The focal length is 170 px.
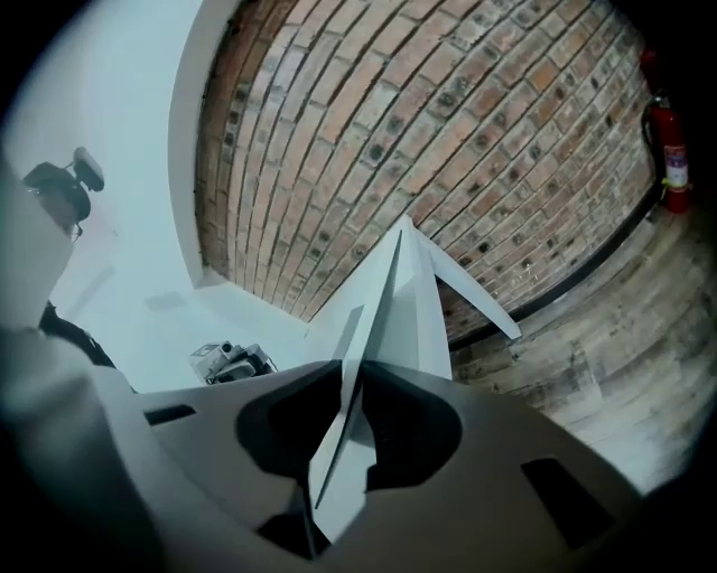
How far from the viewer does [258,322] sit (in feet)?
2.734

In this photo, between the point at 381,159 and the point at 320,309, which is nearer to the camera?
the point at 381,159

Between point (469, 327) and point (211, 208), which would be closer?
point (211, 208)

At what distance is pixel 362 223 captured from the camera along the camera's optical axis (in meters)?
0.476

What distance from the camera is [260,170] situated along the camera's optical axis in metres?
0.410

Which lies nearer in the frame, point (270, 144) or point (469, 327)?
point (270, 144)

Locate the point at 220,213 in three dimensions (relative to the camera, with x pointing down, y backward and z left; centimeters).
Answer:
(-26.3, -53.5, 53.1)

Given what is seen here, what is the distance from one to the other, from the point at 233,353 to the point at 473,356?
986mm

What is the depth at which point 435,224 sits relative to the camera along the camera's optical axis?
1.409 feet

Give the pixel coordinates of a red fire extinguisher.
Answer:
[674,151]

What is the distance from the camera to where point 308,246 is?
22.55 inches

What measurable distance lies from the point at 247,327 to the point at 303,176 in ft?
2.606

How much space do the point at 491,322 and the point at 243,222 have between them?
1130 mm

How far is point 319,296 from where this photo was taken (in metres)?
0.752

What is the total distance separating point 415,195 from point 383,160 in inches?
4.59

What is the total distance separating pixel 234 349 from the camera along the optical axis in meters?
0.279

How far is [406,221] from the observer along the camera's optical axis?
0.394m

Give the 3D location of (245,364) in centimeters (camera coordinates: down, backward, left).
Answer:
(12.8, -21.2, 16.3)
